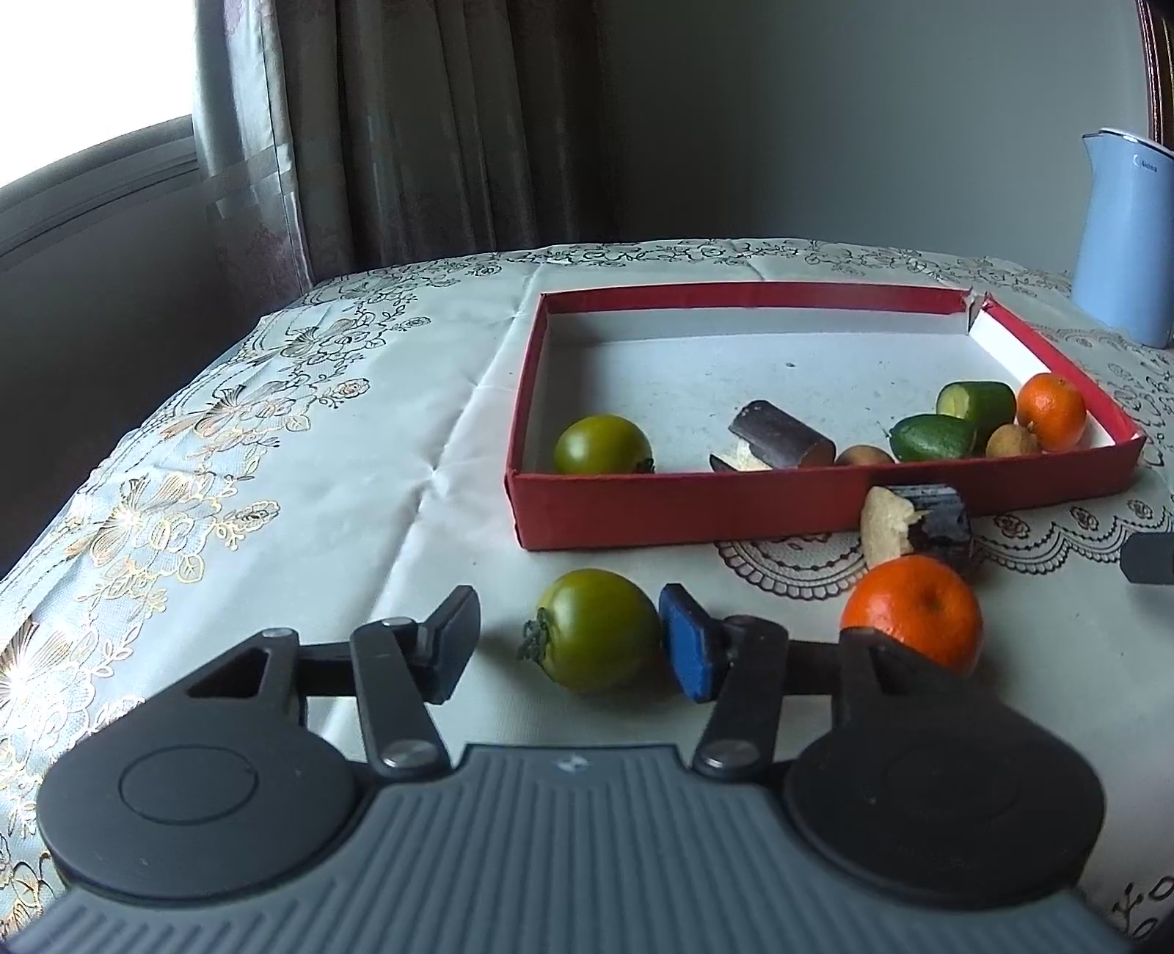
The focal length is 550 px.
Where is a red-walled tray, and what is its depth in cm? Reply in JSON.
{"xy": [674, 359], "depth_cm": 31.0}
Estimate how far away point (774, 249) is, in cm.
53.0
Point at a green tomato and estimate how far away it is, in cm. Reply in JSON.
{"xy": [593, 637], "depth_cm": 13.5}
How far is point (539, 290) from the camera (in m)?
0.447
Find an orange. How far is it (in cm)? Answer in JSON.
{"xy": [910, 597], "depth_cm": 12.1}
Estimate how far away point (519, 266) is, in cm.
50.6
